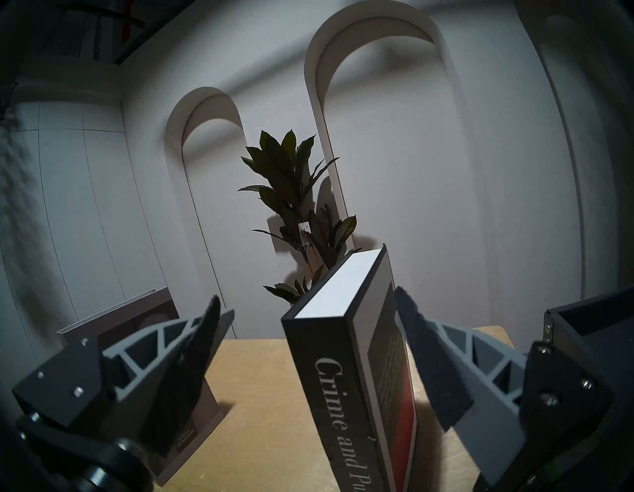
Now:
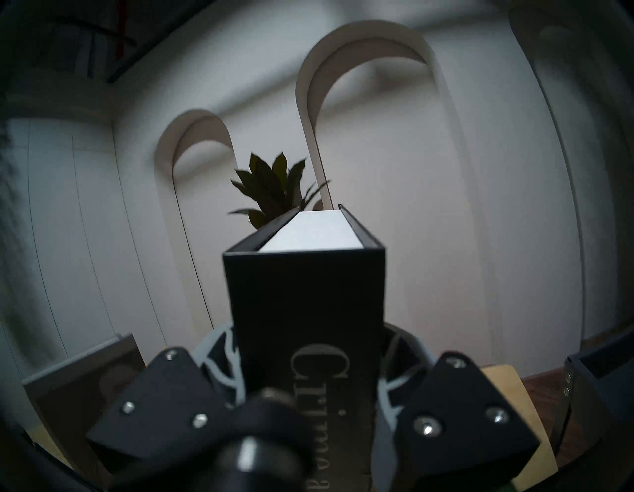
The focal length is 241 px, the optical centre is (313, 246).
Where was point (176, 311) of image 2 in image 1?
[188, 285]
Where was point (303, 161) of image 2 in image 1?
[312, 138]
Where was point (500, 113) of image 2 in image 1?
[505, 95]
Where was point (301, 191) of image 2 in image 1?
[309, 168]
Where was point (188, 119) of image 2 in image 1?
[196, 98]
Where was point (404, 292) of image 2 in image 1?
[407, 268]
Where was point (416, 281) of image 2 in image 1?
[419, 258]
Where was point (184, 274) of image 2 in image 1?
[195, 249]
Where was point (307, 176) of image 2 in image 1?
[316, 154]
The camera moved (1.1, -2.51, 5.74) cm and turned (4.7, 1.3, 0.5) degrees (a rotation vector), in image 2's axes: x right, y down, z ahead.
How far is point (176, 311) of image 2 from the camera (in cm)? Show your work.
In image 1: (188, 285)
Lens distortion: too large to triangulate
Estimated depth ≈ 189.4 cm
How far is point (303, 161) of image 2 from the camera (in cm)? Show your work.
In image 1: (312, 138)
Lens distortion: small
Corrected for the turn = (312, 138) rotated by (-4.7, -1.3, -0.5) degrees = (306, 161)
Parallax in x = 306 - 303 = 3 px, too small to triangulate
Estimated depth ≈ 115.3 cm
